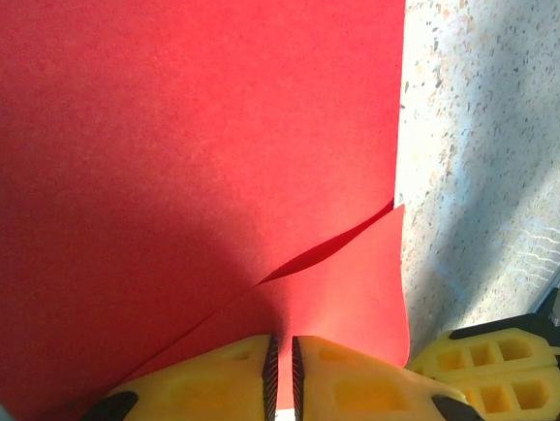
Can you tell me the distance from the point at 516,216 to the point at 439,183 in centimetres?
11.8

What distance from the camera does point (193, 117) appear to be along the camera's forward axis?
6.3cm

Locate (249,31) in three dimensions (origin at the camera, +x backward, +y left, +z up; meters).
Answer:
(-0.066, 0.005, 0.031)

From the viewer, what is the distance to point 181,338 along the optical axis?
73 mm

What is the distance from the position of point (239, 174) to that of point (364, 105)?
0.130 feet

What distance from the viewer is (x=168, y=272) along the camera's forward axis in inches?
2.66

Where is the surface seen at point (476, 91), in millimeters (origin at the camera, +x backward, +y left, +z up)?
(-134, -70, 42)

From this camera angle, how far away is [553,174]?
0.253 m

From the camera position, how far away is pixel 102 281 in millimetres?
60

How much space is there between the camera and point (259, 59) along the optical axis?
0.225 feet

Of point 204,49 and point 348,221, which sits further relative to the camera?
point 348,221

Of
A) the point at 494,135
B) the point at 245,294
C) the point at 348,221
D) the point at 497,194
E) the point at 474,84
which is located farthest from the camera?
the point at 497,194

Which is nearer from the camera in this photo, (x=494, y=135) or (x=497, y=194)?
(x=494, y=135)

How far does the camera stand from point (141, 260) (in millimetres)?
63

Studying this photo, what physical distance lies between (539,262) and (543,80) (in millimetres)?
180

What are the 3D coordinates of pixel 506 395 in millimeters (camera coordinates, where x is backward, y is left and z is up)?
(-131, -79, -65)

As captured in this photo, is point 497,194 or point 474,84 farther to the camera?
point 497,194

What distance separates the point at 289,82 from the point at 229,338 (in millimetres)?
55

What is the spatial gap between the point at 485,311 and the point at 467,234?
0.092 meters

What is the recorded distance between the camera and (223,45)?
6.3 centimetres

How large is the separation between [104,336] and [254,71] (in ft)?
0.173

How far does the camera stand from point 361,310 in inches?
4.57

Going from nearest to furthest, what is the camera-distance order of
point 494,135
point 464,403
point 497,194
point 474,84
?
point 464,403
point 474,84
point 494,135
point 497,194
